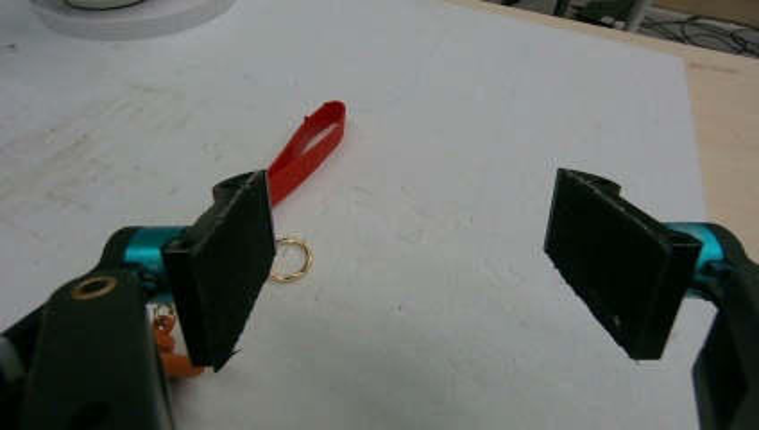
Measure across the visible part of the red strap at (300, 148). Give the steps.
Real size ≈ 2.1 cm
Opposite edges: (290, 140), (319, 164)
Size in pixels = sqrt((319 - 290)^2 + (164 - 140)^2) = 38 px
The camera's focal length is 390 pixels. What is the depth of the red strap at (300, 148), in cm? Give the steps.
Distance from the camera = focal length * real size / size in pixels = 390 * 2.1 / 38 = 21.6 cm
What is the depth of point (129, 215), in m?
0.20
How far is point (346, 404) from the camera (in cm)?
14.5
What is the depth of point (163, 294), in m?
0.08
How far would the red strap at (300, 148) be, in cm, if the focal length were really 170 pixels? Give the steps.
Distance from the camera = focal length * real size / size in pixels = 170 * 2.1 / 38 = 9.4 cm
